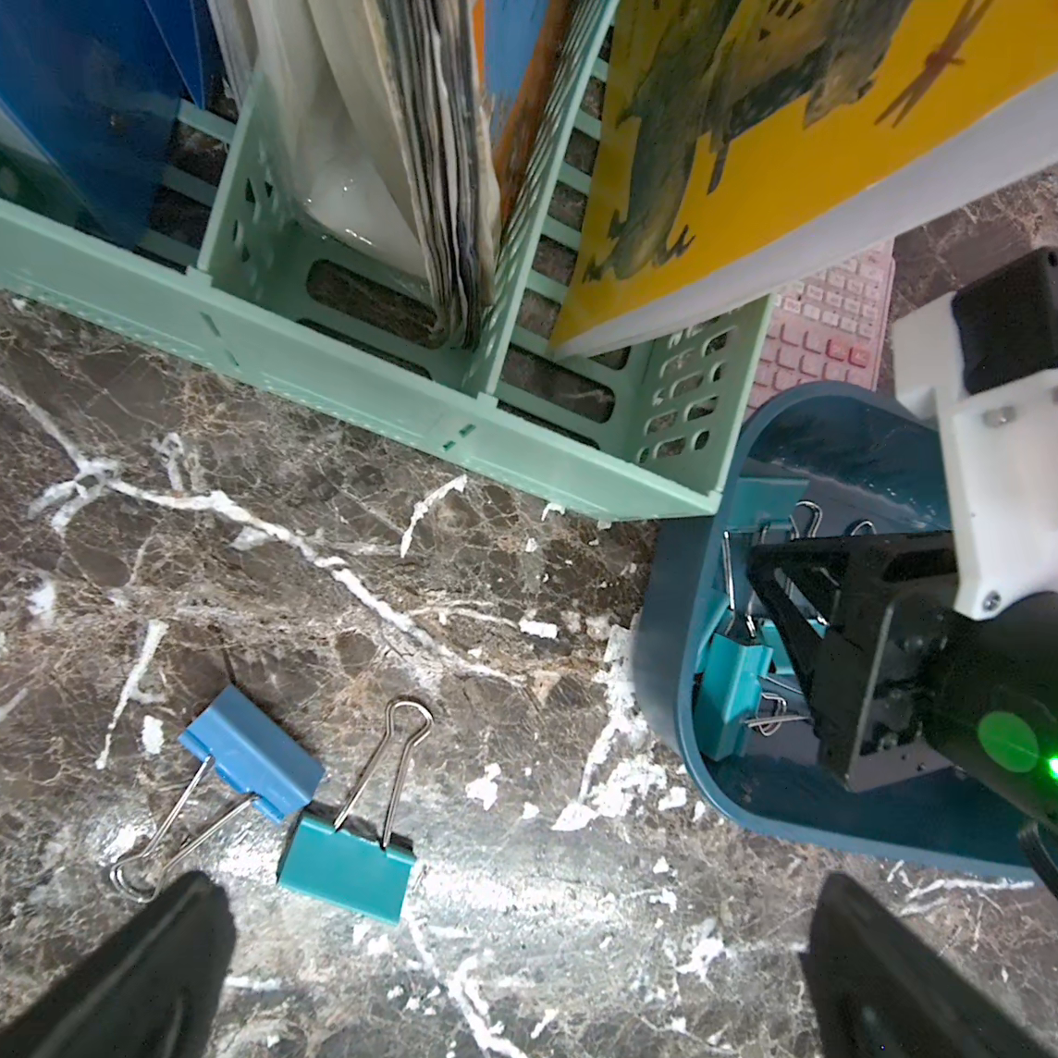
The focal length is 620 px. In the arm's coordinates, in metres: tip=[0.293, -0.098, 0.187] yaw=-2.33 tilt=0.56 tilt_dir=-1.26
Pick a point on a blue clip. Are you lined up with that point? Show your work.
Blue clip: at (252, 750)
Where the gripper would land: (394, 688)
Gap right in the image ≈ -0.054 m
Gap up in the image ≈ -0.016 m
Image right, in the arm's axes = (cos(yaw), sin(yaw)) = (cos(-2.33), sin(-2.33)) = (-0.688, -0.725)
Image up, in the arm's axes = (-sin(yaw), cos(yaw)) = (0.725, -0.688)
Move = gap right × image right + gap up × image up = -0.054 × (-0.688, -0.725) + (-0.016) × (0.725, -0.688) = (0.026, 0.050) m
Goal = tip + move = (0.293, -0.098) + (0.026, 0.050) = (0.319, -0.048) m
Distance to move = √(0.026² + 0.050²) = 0.056 m
Lined up (within 0.02 m)? 0.056 ≥ 0.02, so no
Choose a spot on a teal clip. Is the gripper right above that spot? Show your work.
Teal clip: at (347, 870)
Where the gripper would land: (394, 688)
Gap right in the image ≈ -0.019 m
Gap up in the image ≈ -0.065 m
Image right, in the arm's axes = (cos(yaw), sin(yaw)) = (cos(-2.33), sin(-2.33)) = (-0.688, -0.725)
Image up, in the arm's axes = (-sin(yaw), cos(yaw)) = (0.725, -0.688)
Move = gap right × image right + gap up × image up = -0.019 × (-0.688, -0.725) + (-0.065) × (0.725, -0.688) = (-0.034, 0.058) m
Goal = tip + move = (0.293, -0.098) + (-0.034, 0.058) = (0.259, -0.040) m
Distance to move = √((-0.034)² + 0.058²) = 0.067 m
Lined up (within 0.02 m)? 0.067 ≥ 0.02, so no
